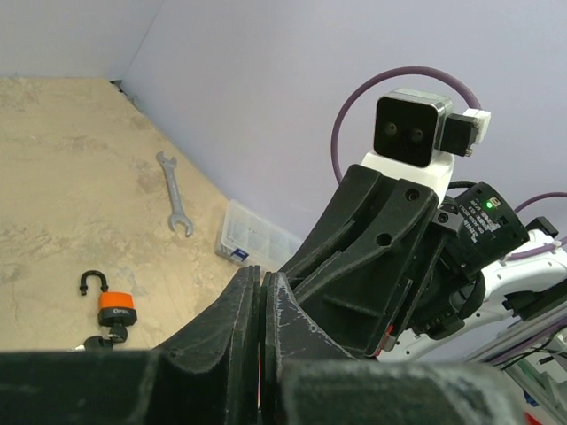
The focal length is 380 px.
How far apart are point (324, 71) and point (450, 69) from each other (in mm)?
231

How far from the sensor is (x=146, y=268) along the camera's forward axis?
595mm

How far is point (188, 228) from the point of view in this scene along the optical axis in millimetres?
716

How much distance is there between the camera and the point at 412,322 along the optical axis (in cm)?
32.8

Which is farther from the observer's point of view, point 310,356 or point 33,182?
point 33,182

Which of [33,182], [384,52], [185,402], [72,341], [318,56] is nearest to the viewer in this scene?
[185,402]

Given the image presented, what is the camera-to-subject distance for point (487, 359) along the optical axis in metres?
0.774

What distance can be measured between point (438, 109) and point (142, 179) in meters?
0.622

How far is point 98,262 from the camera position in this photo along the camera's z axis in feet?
1.793

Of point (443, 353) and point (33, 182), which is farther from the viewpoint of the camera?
point (443, 353)

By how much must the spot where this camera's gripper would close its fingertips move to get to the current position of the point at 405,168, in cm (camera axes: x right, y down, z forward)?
(8.5, -5.3, 9.3)

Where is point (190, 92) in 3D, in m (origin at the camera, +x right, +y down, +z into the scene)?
(-0.214, -0.277, 0.881)

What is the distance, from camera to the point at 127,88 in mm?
945

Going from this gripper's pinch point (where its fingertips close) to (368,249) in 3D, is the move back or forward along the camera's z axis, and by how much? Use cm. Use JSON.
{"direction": "forward", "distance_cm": 4.4}

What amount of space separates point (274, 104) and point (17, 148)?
473 mm

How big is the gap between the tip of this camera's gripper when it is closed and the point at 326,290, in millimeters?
49

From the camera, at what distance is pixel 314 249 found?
19.3cm

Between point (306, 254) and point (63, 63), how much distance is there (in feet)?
2.603

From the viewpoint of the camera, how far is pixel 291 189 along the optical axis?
86.1 centimetres

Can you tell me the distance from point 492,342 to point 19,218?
0.871 m

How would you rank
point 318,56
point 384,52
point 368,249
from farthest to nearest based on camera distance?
point 318,56 > point 384,52 > point 368,249

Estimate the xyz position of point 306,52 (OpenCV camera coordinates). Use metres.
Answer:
(0.045, -0.318, 0.758)

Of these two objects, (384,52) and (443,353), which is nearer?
(384,52)

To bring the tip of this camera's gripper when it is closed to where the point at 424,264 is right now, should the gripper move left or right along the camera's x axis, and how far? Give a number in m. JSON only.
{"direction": "right", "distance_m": 0.091}

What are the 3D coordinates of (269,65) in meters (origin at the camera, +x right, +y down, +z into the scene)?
(-0.028, -0.306, 0.793)

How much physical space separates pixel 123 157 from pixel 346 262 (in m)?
0.659

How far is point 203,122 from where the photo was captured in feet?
2.927
